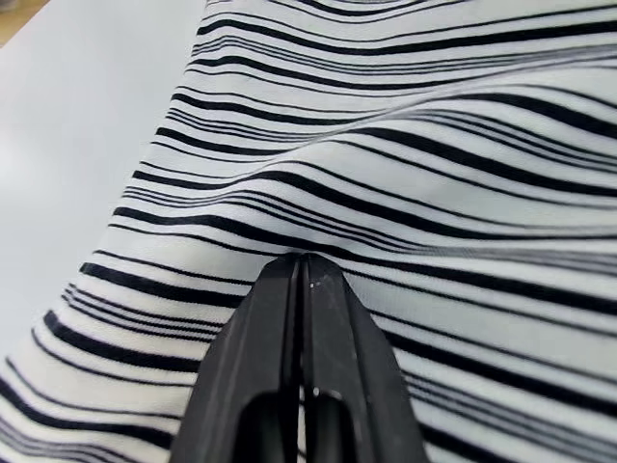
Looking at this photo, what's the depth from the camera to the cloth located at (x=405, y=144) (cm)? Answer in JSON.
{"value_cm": 8.7}
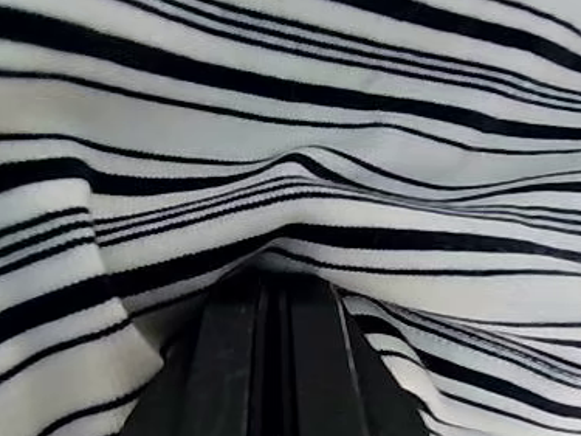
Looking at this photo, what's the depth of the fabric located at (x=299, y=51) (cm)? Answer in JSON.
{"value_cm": 8.4}
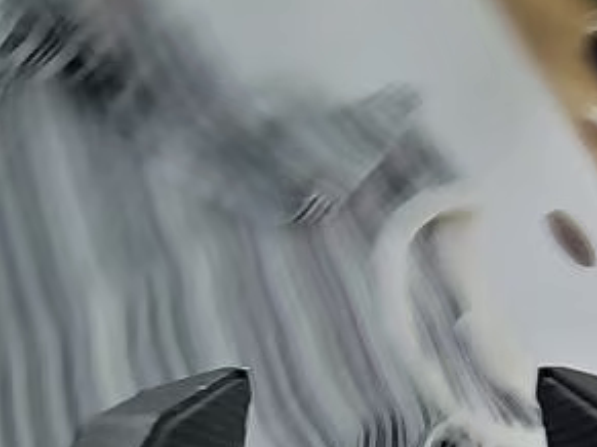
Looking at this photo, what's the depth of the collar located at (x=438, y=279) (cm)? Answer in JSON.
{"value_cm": 30.2}
